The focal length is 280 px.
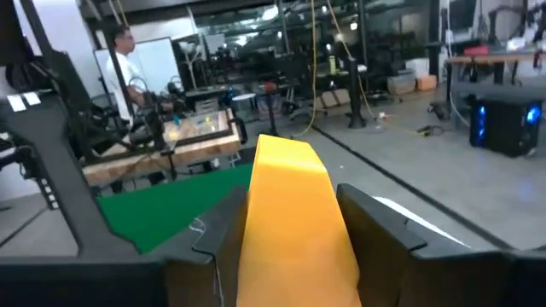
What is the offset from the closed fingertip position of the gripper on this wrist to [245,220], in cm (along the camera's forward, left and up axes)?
(-1.6, 2.0, -0.5)

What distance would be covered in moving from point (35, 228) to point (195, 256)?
10.485ft

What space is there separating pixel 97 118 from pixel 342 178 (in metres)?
2.031

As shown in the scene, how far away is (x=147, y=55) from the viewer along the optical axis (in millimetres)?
3647

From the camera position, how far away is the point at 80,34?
297.7cm

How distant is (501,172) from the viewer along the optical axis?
2205 millimetres

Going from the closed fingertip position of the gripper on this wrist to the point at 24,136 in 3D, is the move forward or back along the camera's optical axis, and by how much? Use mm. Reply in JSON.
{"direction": "forward", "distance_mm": 245}

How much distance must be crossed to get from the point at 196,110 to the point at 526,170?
2606mm

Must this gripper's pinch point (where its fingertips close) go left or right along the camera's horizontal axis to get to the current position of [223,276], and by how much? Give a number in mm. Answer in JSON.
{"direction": "left", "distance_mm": 23}

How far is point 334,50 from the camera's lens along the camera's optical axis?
13.257 feet

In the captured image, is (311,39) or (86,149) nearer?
(86,149)

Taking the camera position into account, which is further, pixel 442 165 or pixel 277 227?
pixel 442 165

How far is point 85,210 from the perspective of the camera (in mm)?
352

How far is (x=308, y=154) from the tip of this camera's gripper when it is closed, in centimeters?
1.8

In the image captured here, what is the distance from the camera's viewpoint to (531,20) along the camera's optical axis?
2741mm

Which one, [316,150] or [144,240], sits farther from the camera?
[316,150]

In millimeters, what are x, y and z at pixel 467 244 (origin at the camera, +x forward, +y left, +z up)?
(1578, -1125, -537)

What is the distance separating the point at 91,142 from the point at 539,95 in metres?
3.268

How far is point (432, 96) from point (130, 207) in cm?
497.7

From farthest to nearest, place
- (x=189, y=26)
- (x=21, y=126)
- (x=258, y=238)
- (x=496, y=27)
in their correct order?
(x=189, y=26) > (x=496, y=27) > (x=21, y=126) > (x=258, y=238)

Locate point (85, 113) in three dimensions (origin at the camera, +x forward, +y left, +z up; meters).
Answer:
(1.634, 1.110, 0.222)

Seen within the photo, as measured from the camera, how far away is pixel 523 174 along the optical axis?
7.009ft

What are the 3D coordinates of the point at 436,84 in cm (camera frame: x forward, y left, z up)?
(471.5, -282.2, 113.9)

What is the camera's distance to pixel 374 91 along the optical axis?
4674 mm

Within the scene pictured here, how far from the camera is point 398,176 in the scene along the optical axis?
2.457 metres

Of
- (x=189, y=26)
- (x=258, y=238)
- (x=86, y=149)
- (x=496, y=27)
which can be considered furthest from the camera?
(x=189, y=26)

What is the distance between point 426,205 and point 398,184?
353mm
